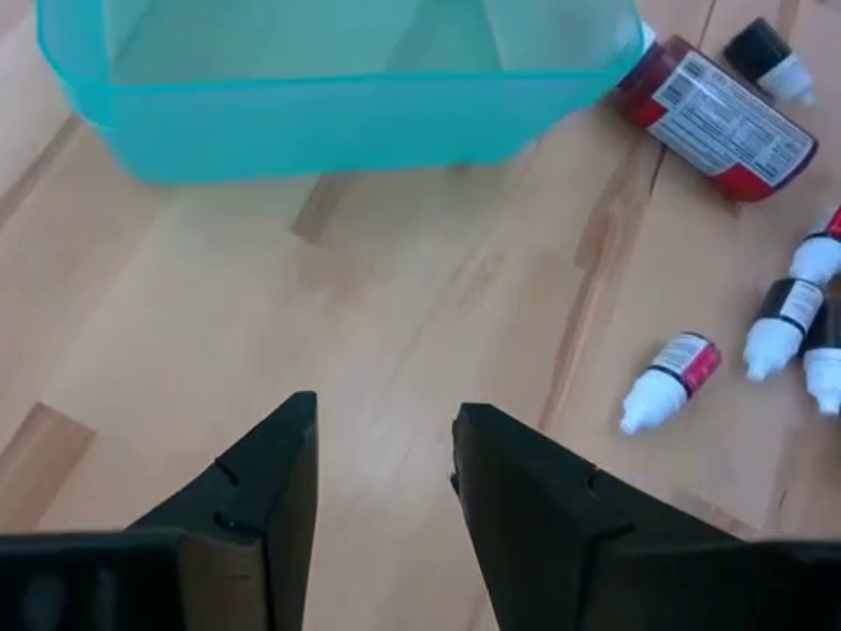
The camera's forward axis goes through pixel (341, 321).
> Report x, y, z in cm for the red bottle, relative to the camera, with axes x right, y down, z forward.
(14.0, -9.4, 23.5)
